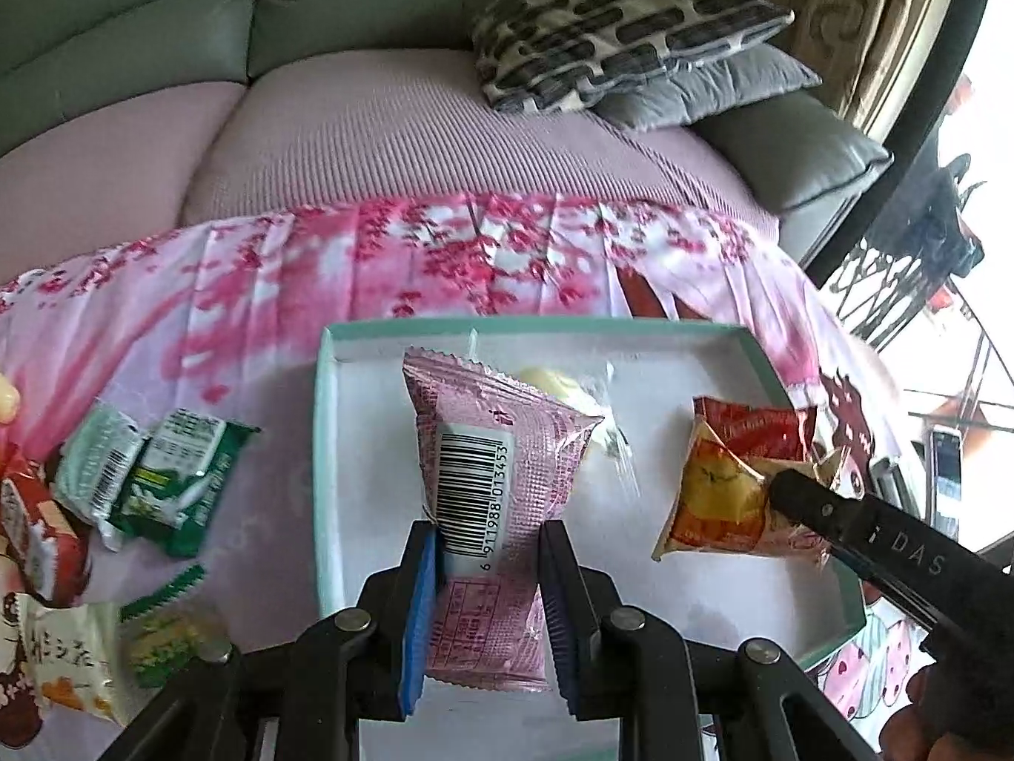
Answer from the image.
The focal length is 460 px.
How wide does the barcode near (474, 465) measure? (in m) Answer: I'd say 0.018 m.
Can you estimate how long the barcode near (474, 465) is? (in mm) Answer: That's around 32 mm.
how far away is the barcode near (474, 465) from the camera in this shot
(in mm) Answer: About 116 mm from the camera.
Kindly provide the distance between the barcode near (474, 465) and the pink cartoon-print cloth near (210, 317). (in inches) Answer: They're about 9.5 in apart.
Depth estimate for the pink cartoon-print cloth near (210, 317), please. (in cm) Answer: 25.8 cm or so.
